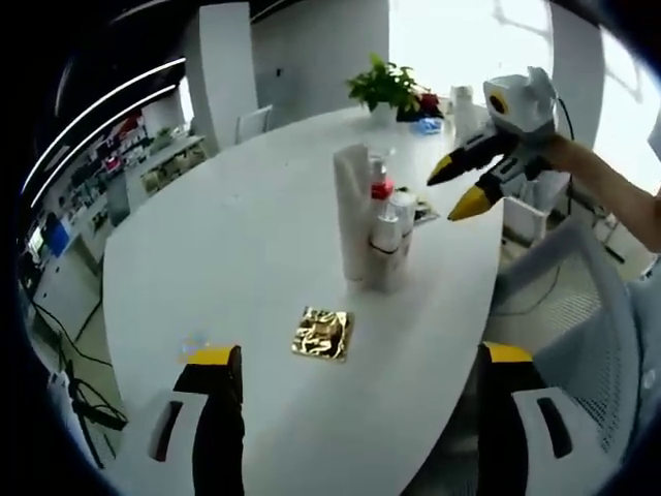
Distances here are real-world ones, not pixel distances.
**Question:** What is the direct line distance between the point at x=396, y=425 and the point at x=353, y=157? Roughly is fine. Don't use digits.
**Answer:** ten inches

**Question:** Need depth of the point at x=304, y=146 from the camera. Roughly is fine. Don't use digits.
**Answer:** twenty-nine inches

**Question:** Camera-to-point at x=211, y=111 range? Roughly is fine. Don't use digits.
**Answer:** sixty-five inches

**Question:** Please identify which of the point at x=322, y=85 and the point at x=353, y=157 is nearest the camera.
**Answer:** the point at x=353, y=157

